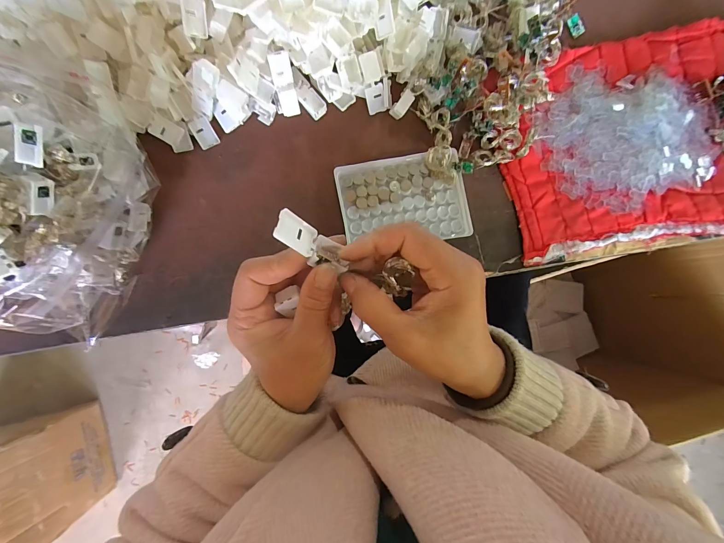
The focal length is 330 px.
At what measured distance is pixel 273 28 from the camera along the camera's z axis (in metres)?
0.282

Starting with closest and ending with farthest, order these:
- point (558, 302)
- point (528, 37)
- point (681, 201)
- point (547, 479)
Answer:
point (547, 479) < point (528, 37) < point (681, 201) < point (558, 302)

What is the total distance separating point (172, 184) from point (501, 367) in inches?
13.82

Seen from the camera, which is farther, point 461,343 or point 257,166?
point 257,166

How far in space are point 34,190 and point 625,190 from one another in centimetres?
51.8

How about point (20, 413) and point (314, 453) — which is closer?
point (314, 453)

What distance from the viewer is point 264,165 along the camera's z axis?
13.65 inches

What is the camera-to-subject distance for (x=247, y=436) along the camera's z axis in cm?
24.1

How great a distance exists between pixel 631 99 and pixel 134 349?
1.289m

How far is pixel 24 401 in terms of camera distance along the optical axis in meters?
1.065

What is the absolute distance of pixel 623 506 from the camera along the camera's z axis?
0.167 m

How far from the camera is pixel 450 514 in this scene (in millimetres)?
165

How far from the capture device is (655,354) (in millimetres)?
850

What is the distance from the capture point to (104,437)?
0.990 meters

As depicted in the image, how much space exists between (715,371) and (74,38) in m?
1.157

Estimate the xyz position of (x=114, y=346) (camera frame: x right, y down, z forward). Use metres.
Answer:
(-0.779, 0.236, 1.029)

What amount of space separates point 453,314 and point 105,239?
297 millimetres

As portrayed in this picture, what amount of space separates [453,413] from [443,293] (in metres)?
0.111

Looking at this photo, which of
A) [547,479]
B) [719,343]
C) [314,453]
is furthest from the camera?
[719,343]

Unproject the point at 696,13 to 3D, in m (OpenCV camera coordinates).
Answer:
(0.366, -0.282, 0.358)

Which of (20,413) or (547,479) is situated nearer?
(547,479)

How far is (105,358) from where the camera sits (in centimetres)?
102.9

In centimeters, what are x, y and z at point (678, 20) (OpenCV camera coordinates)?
(34.4, -27.4, 35.6)
